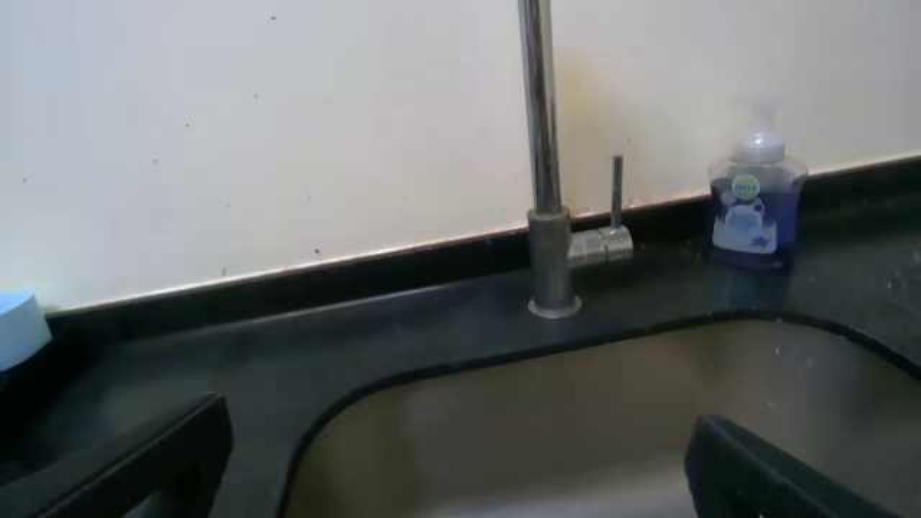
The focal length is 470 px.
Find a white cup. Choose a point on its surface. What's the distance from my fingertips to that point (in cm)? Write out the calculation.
Where the fingertips would meet: pixel (459, 430), depth ~ 9.7 cm
White cup: pixel (23, 325), depth ~ 44.6 cm
Forward = object depth - fingertip depth = 44.6 - 9.7 = 34.9 cm
Right of the fingertips ~ -41.4 cm
Down from the fingertips ~ 2.5 cm
Total distance = sqrt(forward**2 + right**2 + down**2) = sqrt(34.9**2 + (-41.4)**2 + 2.5**2) = 54.2 cm
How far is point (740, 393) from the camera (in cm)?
40.8
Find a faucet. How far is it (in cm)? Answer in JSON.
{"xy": [564, 251], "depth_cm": 42.6}
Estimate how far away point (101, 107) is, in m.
0.445
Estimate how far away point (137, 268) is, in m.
0.509
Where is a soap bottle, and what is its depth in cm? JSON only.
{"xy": [759, 177], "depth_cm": 45.8}
